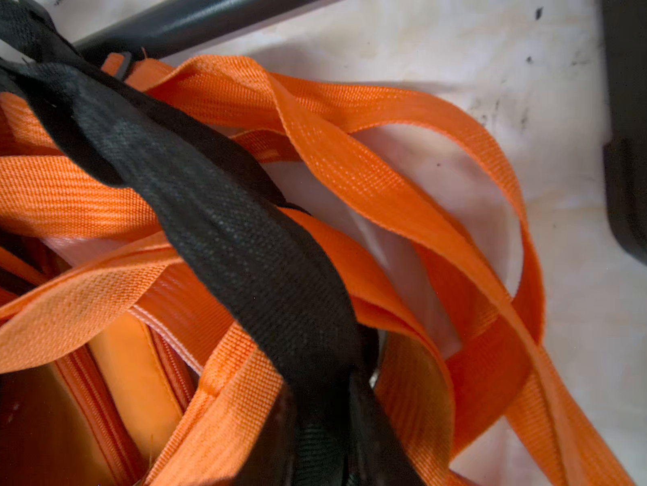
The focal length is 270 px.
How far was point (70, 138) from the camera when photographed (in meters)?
0.101

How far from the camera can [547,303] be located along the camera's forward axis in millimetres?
107

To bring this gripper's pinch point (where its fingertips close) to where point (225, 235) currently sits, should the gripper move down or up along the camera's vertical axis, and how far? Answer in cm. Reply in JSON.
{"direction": "up", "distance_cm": 5.0}

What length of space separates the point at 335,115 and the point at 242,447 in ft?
0.413

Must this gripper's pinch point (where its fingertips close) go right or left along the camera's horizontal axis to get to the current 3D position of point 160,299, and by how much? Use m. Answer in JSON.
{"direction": "left", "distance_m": 0.075}

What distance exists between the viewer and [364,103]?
0.114 meters

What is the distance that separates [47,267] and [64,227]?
0.076ft

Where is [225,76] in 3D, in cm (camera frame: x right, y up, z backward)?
(-4.1, 6.5, -11.1)

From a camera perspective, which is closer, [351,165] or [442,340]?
[351,165]

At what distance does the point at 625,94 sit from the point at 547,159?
0.026m

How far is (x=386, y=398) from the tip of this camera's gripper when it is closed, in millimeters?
17

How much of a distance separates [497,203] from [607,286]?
0.153 feet

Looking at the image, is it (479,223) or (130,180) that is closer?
(130,180)

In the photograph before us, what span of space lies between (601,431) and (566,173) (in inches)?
3.58

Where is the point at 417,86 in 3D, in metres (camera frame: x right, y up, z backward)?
(0.042, 0.066, -0.119)

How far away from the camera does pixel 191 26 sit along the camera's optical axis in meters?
0.127

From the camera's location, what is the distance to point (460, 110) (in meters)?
0.099

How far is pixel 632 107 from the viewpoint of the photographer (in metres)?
0.087

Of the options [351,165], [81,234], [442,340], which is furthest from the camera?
[81,234]

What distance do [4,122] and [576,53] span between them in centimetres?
26.4

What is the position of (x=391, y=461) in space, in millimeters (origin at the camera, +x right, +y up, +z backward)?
(13, -39, -54)

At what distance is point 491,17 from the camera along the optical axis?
110mm

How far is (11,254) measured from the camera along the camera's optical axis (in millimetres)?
125

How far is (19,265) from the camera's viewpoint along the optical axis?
0.414 feet

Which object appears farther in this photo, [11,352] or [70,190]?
[70,190]

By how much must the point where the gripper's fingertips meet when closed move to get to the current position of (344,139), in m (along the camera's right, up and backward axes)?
(0.002, 0.083, -0.002)

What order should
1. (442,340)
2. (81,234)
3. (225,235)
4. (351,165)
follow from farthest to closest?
(81,234) > (442,340) > (351,165) > (225,235)
